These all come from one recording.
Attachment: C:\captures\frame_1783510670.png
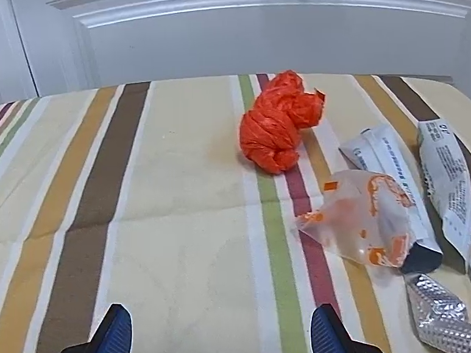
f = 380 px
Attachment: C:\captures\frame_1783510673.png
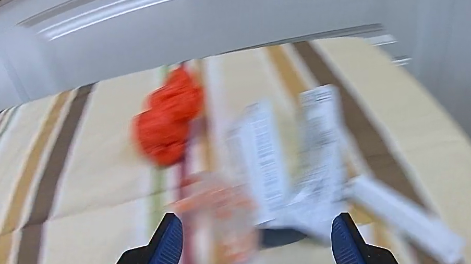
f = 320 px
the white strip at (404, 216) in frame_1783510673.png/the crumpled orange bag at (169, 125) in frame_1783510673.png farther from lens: crumpled orange bag
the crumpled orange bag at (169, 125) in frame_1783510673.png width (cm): 4.3
